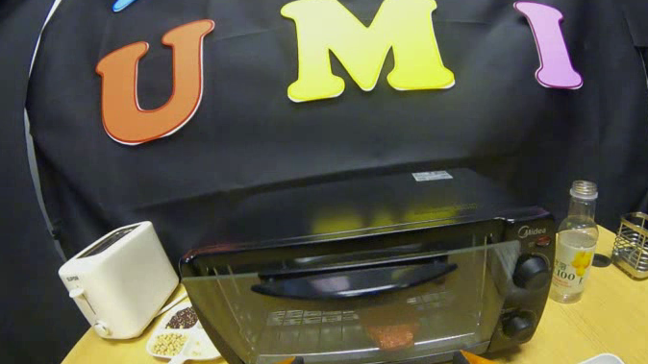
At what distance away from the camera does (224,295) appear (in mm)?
239

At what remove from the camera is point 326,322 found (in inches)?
9.64

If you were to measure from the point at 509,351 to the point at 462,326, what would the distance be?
9.2cm

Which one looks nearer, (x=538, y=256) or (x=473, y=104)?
(x=538, y=256)

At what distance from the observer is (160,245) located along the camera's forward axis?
1.756 feet

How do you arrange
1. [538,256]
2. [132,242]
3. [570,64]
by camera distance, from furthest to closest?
[570,64], [132,242], [538,256]

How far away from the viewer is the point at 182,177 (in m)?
0.59

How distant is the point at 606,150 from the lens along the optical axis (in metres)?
0.54

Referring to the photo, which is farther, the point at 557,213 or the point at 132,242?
the point at 557,213

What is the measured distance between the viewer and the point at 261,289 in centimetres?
22.5

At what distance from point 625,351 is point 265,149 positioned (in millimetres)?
675

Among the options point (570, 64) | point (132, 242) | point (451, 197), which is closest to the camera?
point (451, 197)

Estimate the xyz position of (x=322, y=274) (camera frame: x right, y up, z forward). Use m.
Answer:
(-0.002, -0.077, 0.217)

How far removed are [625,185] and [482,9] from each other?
660 mm

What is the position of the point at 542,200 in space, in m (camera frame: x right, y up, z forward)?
(0.492, -0.028, 0.570)

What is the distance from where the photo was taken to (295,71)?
580 mm

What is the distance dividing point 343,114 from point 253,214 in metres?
0.34

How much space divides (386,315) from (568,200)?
0.63m

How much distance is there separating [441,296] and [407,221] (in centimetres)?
8.0

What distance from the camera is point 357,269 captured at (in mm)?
214

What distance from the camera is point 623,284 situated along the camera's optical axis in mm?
268

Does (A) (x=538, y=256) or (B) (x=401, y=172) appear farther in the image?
(B) (x=401, y=172)

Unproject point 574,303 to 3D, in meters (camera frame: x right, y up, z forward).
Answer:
(0.331, -0.172, 0.276)
